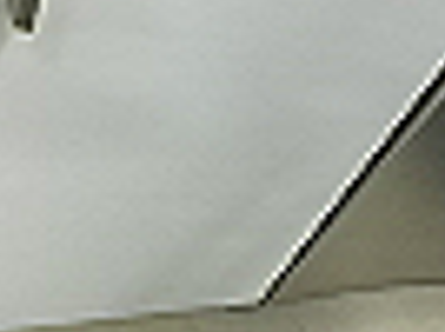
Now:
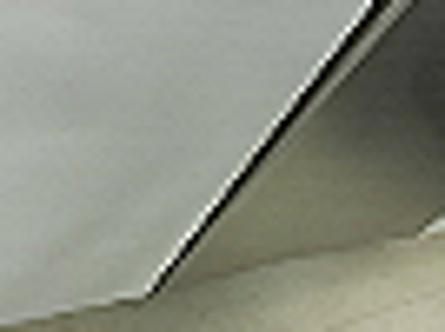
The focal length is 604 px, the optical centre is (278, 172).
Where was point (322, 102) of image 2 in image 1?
[413, 135]
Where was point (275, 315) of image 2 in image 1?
out of view
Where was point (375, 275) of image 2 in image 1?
out of view
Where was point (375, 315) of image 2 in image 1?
out of view
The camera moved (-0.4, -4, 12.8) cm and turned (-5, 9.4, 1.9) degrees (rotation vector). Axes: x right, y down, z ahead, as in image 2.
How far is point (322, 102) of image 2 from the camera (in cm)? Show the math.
In image 1: (413, 135)
Lens distortion: small
Corrected for the turn = (413, 135) rotated by (5, -9.4, -1.9) degrees = (310, 80)
Disparity in y = 80 − 102 = -22 px
Pixels from centre = 80 − 172 = -92 px
Depth = (focal length × move down − pixels from centre × move ahead) / disparity = (604 × (-4) − (-92) × 12.8) / (-22) = (-2416 − (-1177.6)) / (-22) = -1238.4 / (-22) = 56.3 cm
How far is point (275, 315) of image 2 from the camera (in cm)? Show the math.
In image 1: out of view, so can't triangulate
Depth ≈ 100.6 cm
